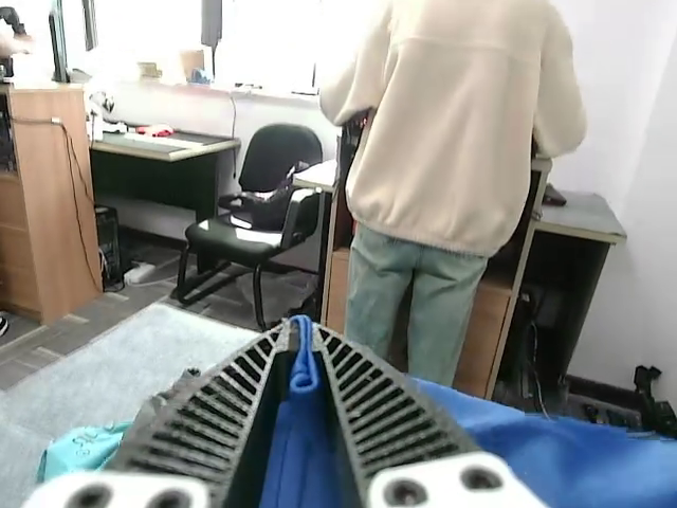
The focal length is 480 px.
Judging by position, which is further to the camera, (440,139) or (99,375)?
(440,139)

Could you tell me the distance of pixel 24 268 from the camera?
189.8 cm

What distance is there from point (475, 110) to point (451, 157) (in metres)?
0.105

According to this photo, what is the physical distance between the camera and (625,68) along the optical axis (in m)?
1.666

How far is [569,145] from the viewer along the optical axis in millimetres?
1120

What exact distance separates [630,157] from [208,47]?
1931 mm

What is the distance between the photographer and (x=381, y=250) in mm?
1160

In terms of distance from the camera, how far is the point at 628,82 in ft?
5.494

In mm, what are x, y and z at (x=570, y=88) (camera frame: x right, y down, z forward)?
(529, -350, 1056)

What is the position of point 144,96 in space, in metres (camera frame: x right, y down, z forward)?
(-0.965, -0.799, 2.543)

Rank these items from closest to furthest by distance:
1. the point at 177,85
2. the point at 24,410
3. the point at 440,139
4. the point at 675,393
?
the point at 24,410 → the point at 440,139 → the point at 675,393 → the point at 177,85

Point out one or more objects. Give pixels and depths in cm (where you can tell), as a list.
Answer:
- grey table (127, 360): 66.9 cm
- blue shirt (550, 455)

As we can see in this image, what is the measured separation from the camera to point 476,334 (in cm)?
138.7

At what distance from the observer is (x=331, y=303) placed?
5.263ft

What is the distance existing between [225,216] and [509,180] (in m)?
1.407

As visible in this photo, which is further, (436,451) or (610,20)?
(610,20)

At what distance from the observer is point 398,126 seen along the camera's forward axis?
1.062 meters

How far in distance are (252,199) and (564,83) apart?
138.3cm
